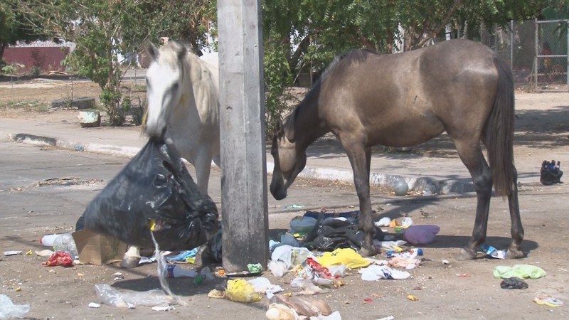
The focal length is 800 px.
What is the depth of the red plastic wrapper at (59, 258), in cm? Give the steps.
Endpoints: (42, 263), (73, 264)
Actual size ≈ 27.5 cm
Apparent size = √((73 − 42)² + (264 − 263)²) = 31 px
Distance = focal length × actual size / apparent size = 800 × 27.5 / 31 = 709.7 cm
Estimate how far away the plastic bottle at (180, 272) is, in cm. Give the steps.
Endpoints: (166, 272), (197, 272)
Actual size ≈ 25.1 cm
Apparent size = 197 − 166 = 31 px
Distance = focal length × actual size / apparent size = 800 × 25.1 / 31 = 647.7 cm
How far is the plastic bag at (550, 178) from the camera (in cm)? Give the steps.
Endpoints: (540, 174), (562, 174)
Actual size ≈ 30.1 cm
Apparent size = 562 − 540 = 22 px
Distance = focal length × actual size / apparent size = 800 × 30.1 / 22 = 1094.5 cm
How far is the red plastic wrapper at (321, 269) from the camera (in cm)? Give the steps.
Endpoints: (306, 259), (333, 278)
Actual size ≈ 27.2 cm
Apparent size = √((333 − 306)² + (278 − 259)²) = 33 px
Distance = focal length × actual size / apparent size = 800 × 27.2 / 33 = 659.4 cm
